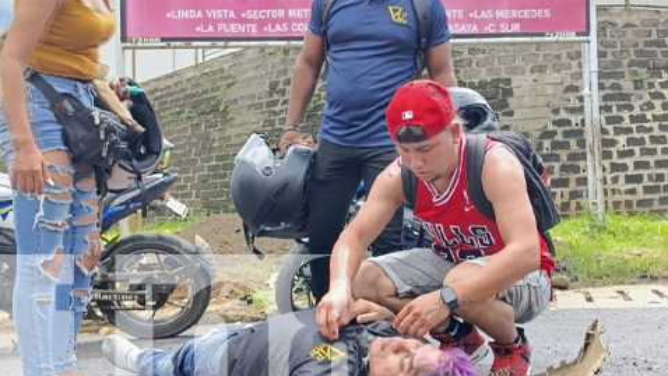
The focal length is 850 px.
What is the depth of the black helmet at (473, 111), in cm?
389.3
